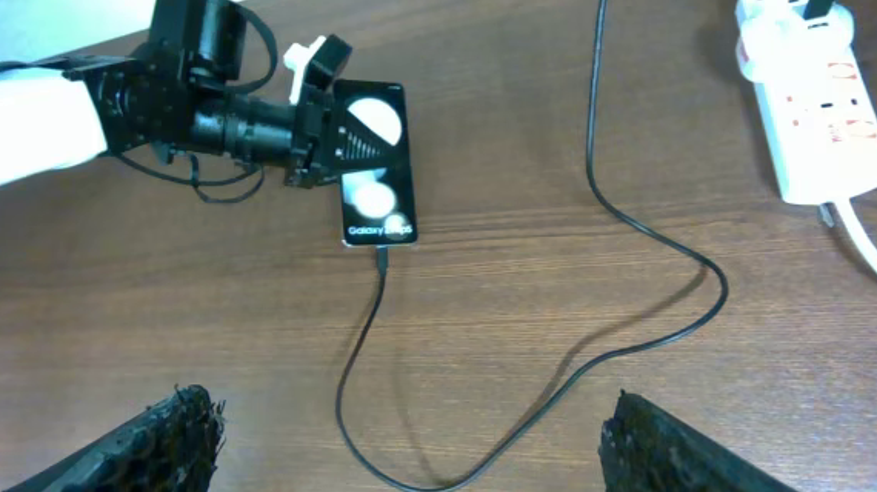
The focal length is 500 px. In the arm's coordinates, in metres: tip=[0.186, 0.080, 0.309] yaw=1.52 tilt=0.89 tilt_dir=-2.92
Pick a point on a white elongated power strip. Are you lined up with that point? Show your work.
White elongated power strip: pixel (828, 148)
Where the gripper would land if lowered vertically: (551, 443)
Offset right in the image ≈ 0.227 m
Offset up in the image ≈ 0.204 m
Image right, in the arm's axes = (cos(yaw), sin(yaw)) = (cos(1.52), sin(1.52)) = (0.051, 0.999)
Image up, in the arm's axes = (-sin(yaw), cos(yaw)) = (-0.999, 0.051)
Move = offset right · image right + offset up · image up = 0.227 · (0.051, 0.999) + 0.204 · (-0.999, 0.051) = (-0.192, 0.237) m
Target = tip + move = (0.186, 0.080) + (-0.192, 0.237) = (-0.006, 0.317) m
Distance to move = √((-0.192)² + 0.237²) = 0.305 m
Lined up (within 0.02 m)? 0.305 ≥ 0.02, so no
